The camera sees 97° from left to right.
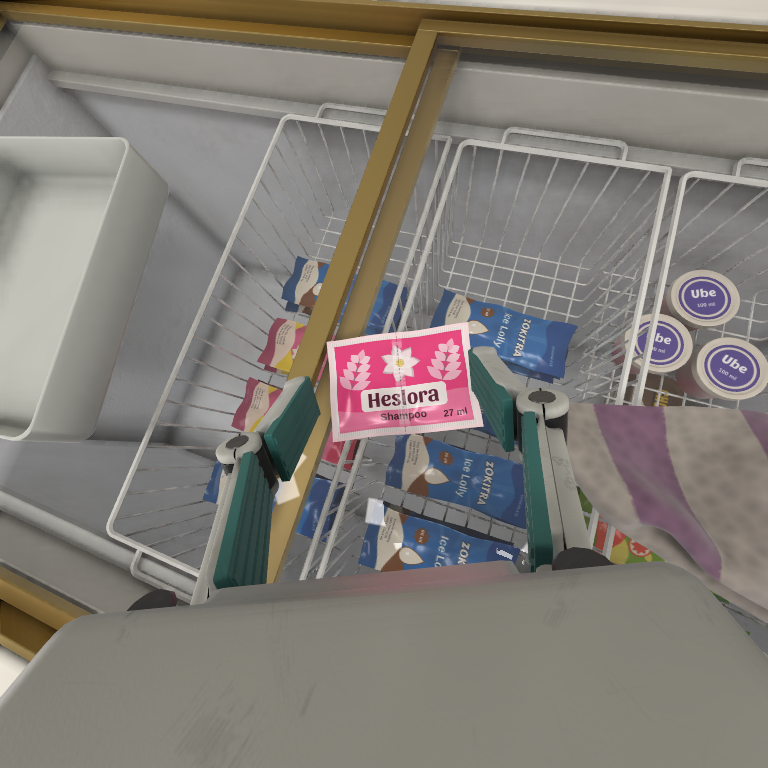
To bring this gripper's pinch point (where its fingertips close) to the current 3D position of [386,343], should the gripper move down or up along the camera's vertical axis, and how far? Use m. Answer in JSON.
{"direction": "up", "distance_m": 0.036}

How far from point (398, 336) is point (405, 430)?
0.070 m

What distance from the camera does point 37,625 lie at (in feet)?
0.859

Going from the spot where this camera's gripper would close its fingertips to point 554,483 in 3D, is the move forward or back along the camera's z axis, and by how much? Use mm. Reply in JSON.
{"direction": "back", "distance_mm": 88}

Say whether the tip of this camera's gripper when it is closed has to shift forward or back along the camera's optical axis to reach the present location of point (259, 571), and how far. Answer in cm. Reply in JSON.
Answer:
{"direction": "back", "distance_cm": 7.6}

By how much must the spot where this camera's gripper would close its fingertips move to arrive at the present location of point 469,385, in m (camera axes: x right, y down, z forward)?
(0.057, -0.005, 0.068)

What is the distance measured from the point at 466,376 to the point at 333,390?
9.8 centimetres

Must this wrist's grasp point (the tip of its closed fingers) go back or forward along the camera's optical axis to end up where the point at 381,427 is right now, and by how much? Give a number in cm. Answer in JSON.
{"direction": "forward", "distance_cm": 7.1}

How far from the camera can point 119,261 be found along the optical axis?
0.291 meters

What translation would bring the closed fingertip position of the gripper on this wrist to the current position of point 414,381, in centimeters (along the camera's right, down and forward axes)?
(1.9, -0.8, 7.3)

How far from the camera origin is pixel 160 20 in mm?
386

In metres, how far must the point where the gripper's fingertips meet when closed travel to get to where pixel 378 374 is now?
0.078

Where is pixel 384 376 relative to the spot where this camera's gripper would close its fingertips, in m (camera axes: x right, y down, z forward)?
(-0.003, -0.011, 0.076)

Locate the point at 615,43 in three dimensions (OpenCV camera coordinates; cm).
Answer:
(19.1, -28.1, 28.0)

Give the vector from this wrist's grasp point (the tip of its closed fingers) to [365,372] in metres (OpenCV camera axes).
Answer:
(-0.017, -0.014, 0.078)

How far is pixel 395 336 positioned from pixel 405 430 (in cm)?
7.1

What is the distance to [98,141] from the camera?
296 mm

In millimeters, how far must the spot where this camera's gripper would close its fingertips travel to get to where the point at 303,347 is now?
118

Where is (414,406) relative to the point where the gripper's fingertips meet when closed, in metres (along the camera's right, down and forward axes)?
(0.019, 0.010, 0.070)

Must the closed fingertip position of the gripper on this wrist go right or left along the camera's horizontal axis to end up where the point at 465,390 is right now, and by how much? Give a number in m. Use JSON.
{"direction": "right", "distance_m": 0.054}
